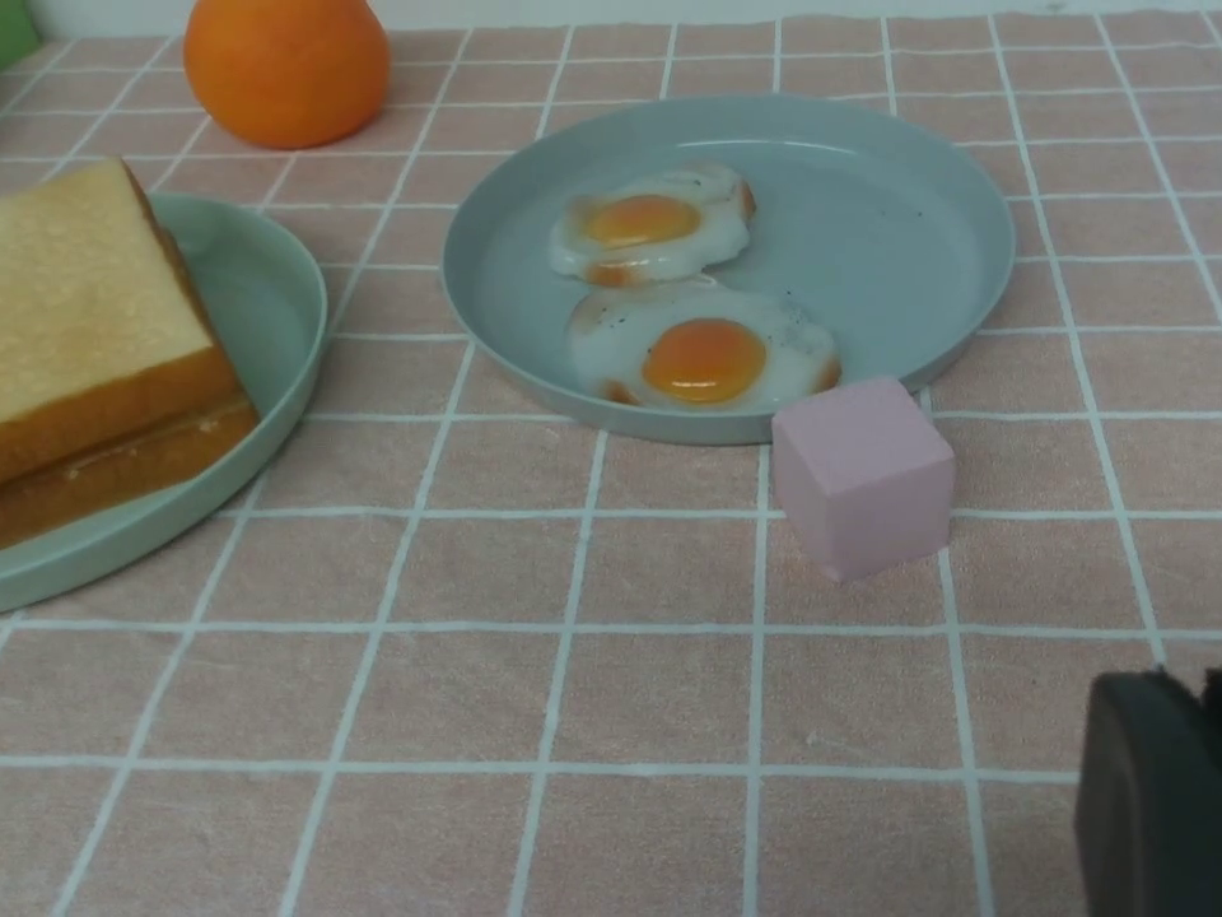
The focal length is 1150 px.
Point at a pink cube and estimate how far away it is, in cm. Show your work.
Position in the image: (861, 471)
Endpoints: (835, 388), (894, 565)
Apparent size = √((894 − 835)² + (565 − 388)²) = 187 px
Real size ≈ 4.8 cm
Distance = focal length × real size / apparent size = 1150 × 4.8 / 187 = 29.5 cm
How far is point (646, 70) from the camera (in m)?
0.510
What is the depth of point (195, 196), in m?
0.409
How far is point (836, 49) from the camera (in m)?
0.516
